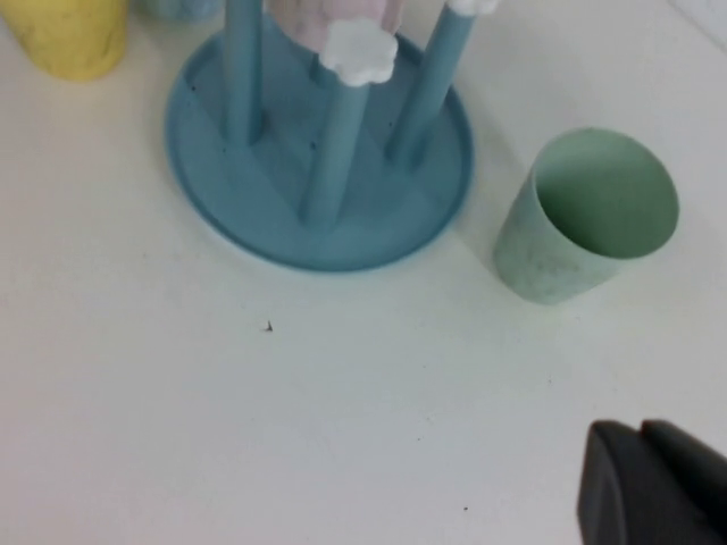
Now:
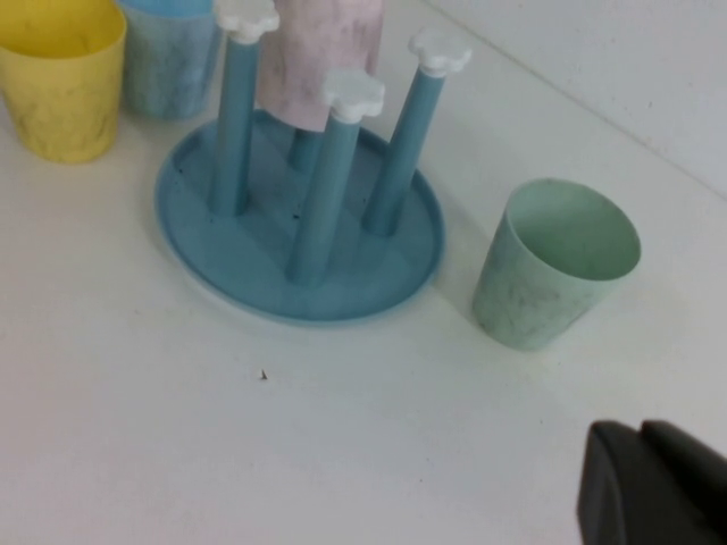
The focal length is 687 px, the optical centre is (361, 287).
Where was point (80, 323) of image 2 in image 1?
[87, 265]
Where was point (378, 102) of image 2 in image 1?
[386, 69]
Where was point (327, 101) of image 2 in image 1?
[330, 65]
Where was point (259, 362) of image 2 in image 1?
[264, 312]
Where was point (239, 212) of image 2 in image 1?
[252, 142]
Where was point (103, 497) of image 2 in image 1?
[109, 446]
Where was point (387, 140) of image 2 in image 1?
[423, 48]
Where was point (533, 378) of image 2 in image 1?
[548, 334]
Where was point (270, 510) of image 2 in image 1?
[267, 464]
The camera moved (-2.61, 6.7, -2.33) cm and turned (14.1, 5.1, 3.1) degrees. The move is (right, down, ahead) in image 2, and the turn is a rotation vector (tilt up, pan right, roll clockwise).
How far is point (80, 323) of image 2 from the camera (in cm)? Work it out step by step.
In image 1: (87, 265)
Lens distortion: small
Without the rotation = (87, 265) rotated by (-14.1, -5.1, -3.1) degrees = (9, 457)
Disparity in y = 457 - 323 = 134 px
Pixels from centre = 457 - 287 = 170 px
Depth = (focal length · move down - pixels from centre · move ahead) / disparity = (687 · 6.7 - 170 · (-2.33)) / 134 = (4602.9 - (-396.1)) / 134 = 4999 / 134 = 37.3 cm
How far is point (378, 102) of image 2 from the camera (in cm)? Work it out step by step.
In image 1: (386, 69)
Lens distortion: small
Without the rotation = (386, 69) rotated by (-14.1, -5.1, -3.1) degrees = (318, 245)
Disparity in y = 245 - 102 = 143 px
Pixels from centre = 245 - 287 = -42 px
Depth = (focal length · move down - pixels from centre · move ahead) / disparity = (687 · 6.7 - (-42) · (-2.33)) / 143 = (4602.9 - 97.86) / 143 = 4505.04 / 143 = 31.5 cm
